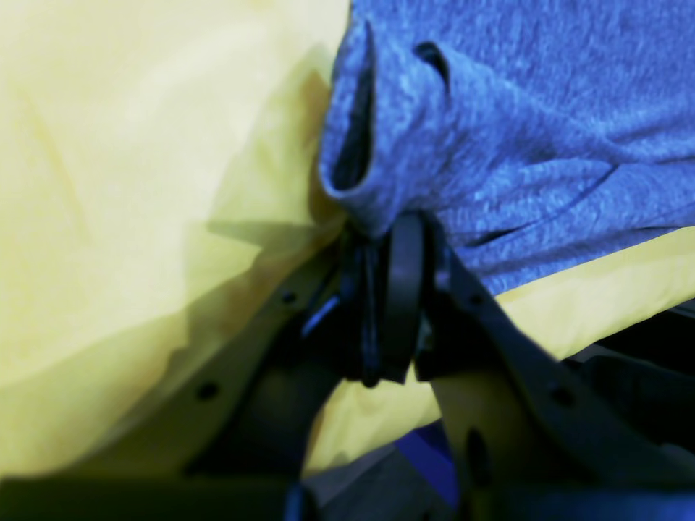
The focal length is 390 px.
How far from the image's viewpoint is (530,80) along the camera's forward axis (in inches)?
5.52

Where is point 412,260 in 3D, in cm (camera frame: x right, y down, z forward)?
(1.5, 0.0, 8.9)

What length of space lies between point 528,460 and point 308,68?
98 millimetres

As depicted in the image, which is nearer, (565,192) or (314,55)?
(314,55)

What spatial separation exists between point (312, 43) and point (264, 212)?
0.144 feet

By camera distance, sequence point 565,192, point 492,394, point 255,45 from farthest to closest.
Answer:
point 565,192, point 255,45, point 492,394

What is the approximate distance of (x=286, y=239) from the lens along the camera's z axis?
0.110 m

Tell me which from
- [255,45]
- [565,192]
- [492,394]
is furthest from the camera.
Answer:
[565,192]

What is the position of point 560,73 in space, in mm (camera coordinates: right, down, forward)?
(85, -74, 147)

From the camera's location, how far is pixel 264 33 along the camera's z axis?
9.5 centimetres

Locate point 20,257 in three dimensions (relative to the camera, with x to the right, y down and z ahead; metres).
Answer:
(-0.066, 0.000, 0.087)

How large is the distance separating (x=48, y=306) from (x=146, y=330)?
2.0cm

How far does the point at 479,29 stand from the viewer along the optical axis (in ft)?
0.414

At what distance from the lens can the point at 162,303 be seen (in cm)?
10.1

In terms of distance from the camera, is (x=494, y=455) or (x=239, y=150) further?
(x=239, y=150)

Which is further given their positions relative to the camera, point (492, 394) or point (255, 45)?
point (255, 45)

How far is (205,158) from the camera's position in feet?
0.318

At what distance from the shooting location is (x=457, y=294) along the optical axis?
0.275 feet

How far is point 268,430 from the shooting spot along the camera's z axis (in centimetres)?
7.1

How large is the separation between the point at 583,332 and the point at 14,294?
221mm

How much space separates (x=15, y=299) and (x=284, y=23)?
0.084 metres

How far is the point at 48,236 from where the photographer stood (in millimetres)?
89

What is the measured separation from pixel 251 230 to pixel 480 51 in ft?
0.316
